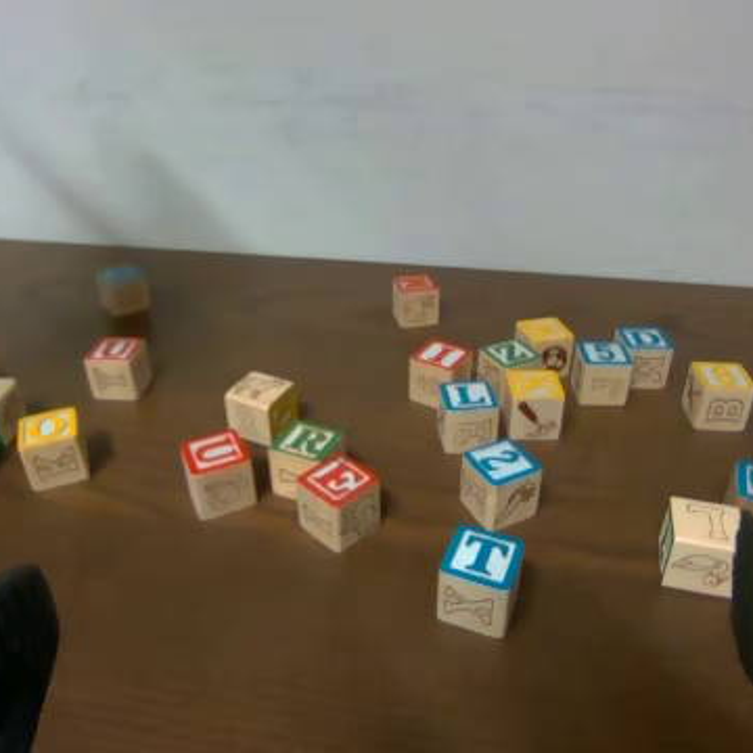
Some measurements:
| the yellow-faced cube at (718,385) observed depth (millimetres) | 396 |
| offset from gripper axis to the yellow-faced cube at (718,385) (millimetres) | 193 right, then 100 down |
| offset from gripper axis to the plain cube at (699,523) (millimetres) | 138 right, then 113 down |
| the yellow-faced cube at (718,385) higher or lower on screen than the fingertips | higher |
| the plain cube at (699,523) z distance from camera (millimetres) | 299 |
